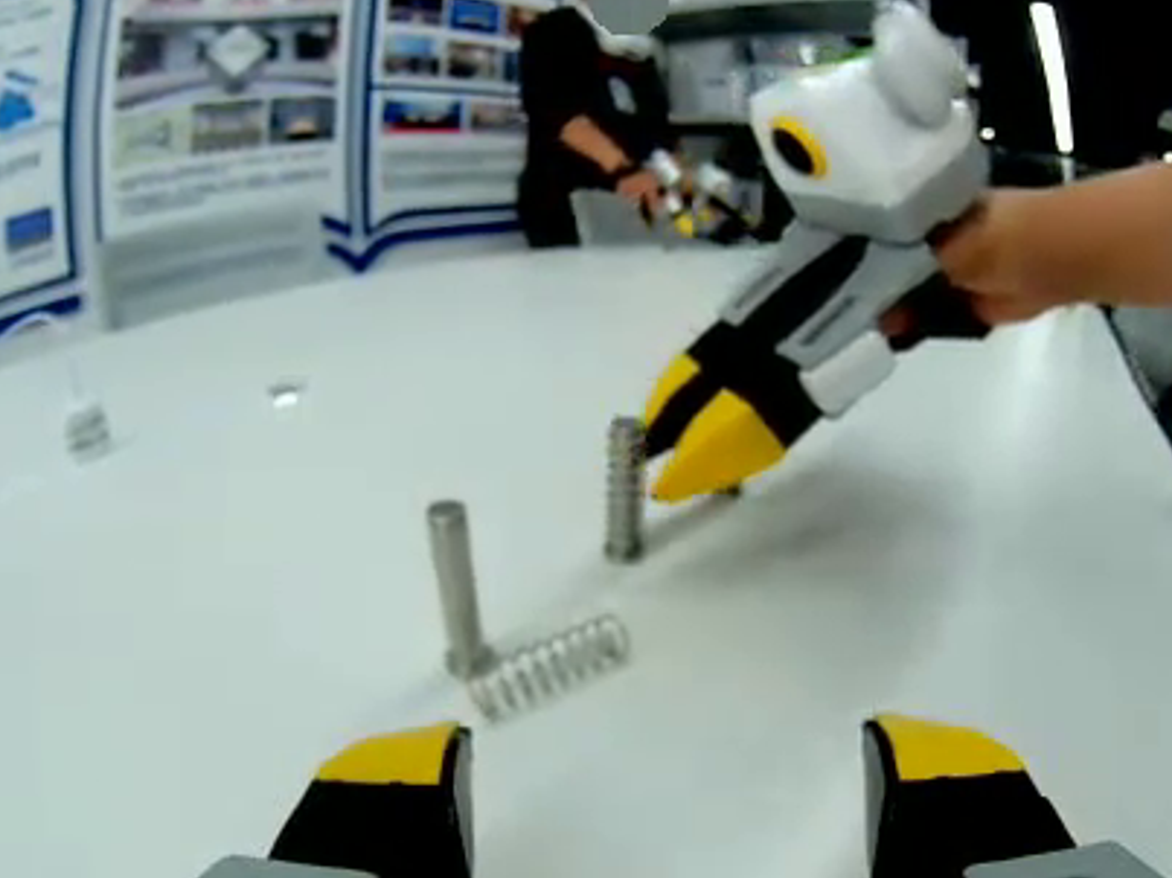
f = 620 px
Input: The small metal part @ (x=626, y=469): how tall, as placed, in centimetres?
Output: about 5.6 cm
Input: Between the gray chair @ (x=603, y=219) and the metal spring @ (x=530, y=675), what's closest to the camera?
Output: the metal spring
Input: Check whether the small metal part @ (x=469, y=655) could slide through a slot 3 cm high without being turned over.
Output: no
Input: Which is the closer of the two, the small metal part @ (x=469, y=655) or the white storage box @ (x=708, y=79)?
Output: the small metal part
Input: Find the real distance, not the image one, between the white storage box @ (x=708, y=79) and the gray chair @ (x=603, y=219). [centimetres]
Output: about 161.9 cm
